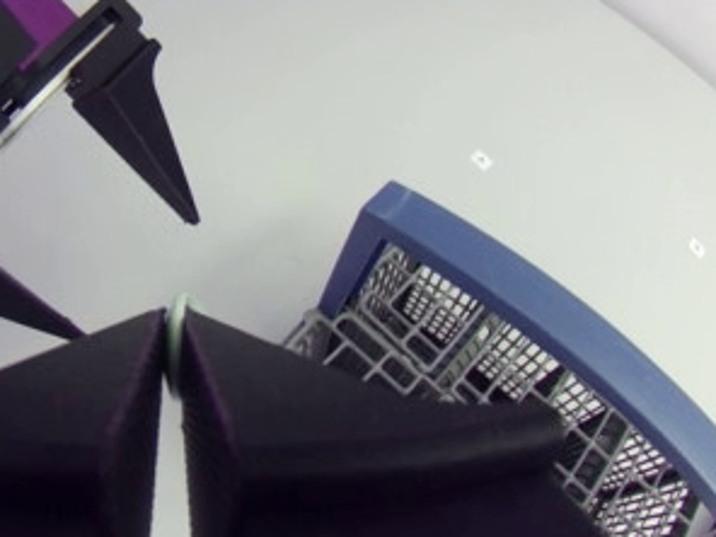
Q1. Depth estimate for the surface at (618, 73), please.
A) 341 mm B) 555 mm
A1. B)

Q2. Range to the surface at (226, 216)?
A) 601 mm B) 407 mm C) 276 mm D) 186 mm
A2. B)

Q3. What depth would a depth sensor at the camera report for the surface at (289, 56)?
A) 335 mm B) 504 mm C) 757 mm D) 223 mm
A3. B)

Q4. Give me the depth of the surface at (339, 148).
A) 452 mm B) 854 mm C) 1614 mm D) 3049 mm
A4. A)

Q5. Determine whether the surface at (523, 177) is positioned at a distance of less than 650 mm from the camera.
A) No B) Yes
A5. B)

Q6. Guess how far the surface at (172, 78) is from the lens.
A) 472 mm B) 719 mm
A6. A)

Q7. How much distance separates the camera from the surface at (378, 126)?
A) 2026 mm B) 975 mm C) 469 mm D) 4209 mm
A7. C)

